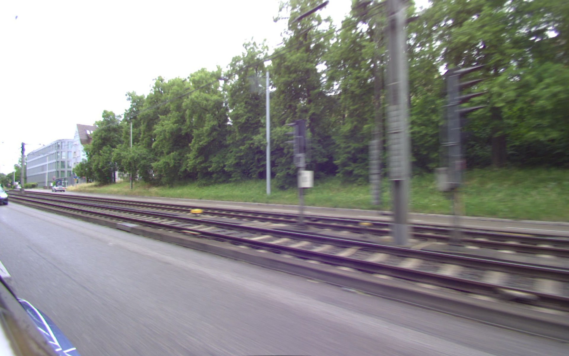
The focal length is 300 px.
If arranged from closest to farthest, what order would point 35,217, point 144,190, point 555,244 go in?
point 555,244 → point 35,217 → point 144,190

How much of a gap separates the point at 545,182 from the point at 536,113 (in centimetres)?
362

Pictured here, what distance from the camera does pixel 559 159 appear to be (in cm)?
2303

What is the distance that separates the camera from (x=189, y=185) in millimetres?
38041

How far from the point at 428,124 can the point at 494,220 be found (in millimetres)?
7700

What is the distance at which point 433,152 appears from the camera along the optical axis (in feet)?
69.5

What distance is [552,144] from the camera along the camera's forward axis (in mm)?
23525

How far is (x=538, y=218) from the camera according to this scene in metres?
13.2

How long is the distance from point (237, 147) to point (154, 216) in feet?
67.0

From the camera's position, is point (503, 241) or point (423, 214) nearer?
point (503, 241)

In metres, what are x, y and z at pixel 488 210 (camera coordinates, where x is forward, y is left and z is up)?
(14.59, -10.28, -1.60)

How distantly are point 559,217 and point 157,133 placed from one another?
126 ft

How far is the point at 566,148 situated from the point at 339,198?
18.2 metres

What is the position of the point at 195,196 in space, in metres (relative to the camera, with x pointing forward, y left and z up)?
(31.49, 9.00, -2.04)

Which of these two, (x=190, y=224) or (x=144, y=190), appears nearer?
(x=190, y=224)

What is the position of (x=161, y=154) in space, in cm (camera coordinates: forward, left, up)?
(4284, 1726, 323)

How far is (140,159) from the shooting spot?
4135 centimetres

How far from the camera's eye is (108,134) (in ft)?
192

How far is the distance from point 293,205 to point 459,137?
16.5 meters

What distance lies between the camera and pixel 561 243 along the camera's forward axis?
23.2ft

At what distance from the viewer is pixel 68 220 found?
482 inches

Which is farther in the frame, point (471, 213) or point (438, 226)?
point (471, 213)

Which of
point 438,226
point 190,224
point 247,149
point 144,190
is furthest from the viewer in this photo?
point 144,190
